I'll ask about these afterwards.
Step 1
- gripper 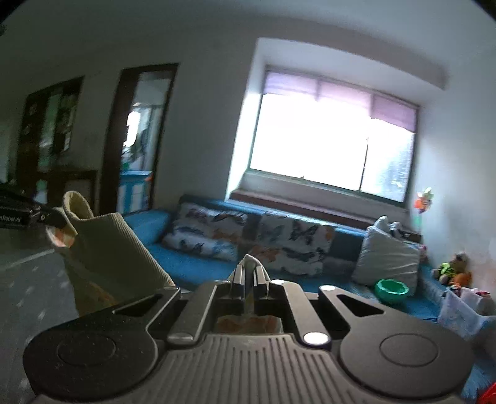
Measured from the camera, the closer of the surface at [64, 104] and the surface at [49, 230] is the surface at [49, 230].
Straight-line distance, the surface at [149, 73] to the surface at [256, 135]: 1.5 meters.
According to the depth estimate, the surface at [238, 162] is 2.4 meters from the camera.
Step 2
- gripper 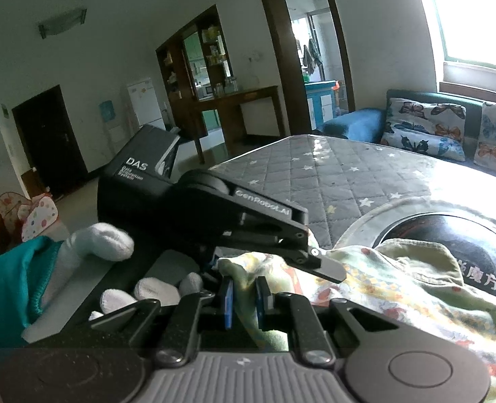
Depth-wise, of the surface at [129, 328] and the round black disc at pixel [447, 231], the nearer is the surface at [129, 328].
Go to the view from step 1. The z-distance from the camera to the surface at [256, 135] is 2.7 meters.
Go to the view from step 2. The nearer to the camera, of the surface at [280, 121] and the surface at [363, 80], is the surface at [363, 80].
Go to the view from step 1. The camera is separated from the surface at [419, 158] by 2.2 meters.
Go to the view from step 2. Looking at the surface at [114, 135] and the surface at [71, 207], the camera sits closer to the surface at [71, 207].
